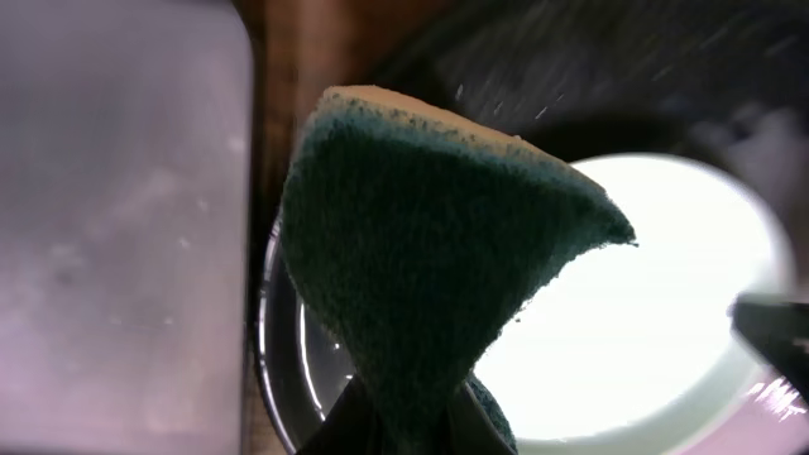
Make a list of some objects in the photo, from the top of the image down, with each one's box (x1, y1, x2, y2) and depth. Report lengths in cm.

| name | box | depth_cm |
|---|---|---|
| black pan | [255, 0, 809, 452] | 17.1 |
| white plate | [475, 154, 794, 455] | 22.1 |

